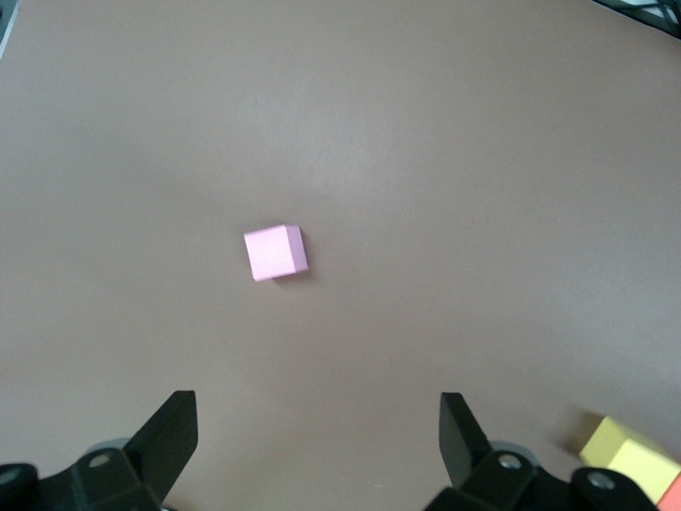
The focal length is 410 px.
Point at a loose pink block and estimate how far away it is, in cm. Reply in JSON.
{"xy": [276, 252], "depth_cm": 54.3}
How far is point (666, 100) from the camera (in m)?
0.493
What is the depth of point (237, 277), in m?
0.621
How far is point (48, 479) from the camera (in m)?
0.105
